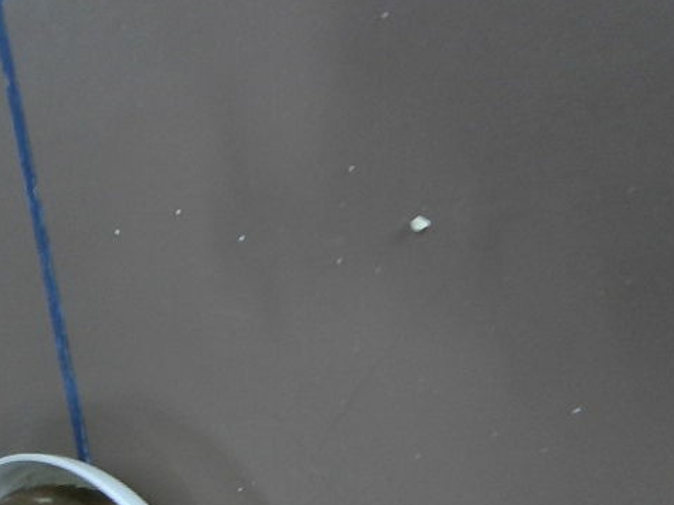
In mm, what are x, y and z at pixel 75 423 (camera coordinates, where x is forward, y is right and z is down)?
(347, -142, 93)

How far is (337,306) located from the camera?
0.886 feet

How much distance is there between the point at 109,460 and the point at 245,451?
0.089 metres

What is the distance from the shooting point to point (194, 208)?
0.973 feet

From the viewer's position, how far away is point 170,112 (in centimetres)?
29.7

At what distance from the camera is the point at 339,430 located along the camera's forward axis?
0.906 ft

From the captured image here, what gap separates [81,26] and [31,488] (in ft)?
0.787

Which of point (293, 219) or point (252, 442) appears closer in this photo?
point (293, 219)

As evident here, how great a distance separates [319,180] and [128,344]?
136 mm

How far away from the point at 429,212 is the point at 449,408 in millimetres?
76

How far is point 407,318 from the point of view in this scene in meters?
0.258

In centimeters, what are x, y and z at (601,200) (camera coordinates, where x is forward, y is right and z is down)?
(22.3, 8.8, -1.7)

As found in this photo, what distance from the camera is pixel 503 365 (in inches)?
9.56

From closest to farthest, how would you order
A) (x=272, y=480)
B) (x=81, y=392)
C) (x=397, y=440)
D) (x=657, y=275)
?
(x=657, y=275) < (x=397, y=440) < (x=272, y=480) < (x=81, y=392)

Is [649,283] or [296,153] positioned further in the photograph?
[296,153]

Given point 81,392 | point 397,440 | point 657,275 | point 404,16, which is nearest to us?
point 657,275

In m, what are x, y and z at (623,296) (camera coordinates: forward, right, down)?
(0.223, 0.096, 0.015)

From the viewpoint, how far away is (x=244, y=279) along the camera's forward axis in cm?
28.9

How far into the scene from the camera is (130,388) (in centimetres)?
32.6

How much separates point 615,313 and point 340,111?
0.125 meters

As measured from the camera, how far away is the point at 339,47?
0.257 m

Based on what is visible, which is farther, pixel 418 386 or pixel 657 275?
pixel 418 386

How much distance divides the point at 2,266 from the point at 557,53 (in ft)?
0.996
